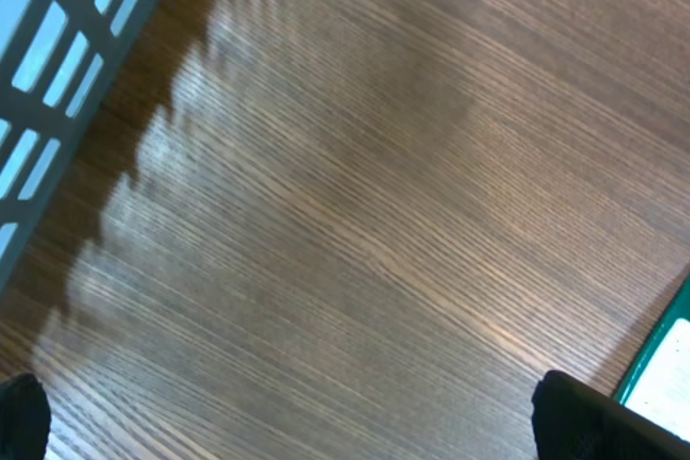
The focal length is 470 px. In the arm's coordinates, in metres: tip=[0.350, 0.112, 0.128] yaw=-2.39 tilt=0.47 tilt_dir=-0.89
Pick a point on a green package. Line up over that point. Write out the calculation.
Green package: pixel (687, 386)
Spot straight below the gripper: (283, 304)
Offset right in the picture ≈ 0.204 m
Offset up in the picture ≈ -0.040 m
Picture right, in the arm's axes = (cos(yaw), sin(yaw)) = (cos(-2.39), sin(-2.39)) = (-0.731, -0.683)
Picture up, in the arm's axes = (-sin(yaw), cos(yaw)) = (0.683, -0.731)
Move = offset right * picture right + offset up * picture up = 0.204 * (-0.731, -0.683) + (-0.040) * (0.683, -0.731) = (-0.176, -0.110) m
New position = tip + move = (0.350, 0.112) + (-0.176, -0.110) = (0.174, 0.002) m
Distance to move = sqrt((-0.176)^2 + (-0.110)^2) = 0.208 m
Lined up to begin with (within 0.02 m)? 0.208 >= 0.02, so no
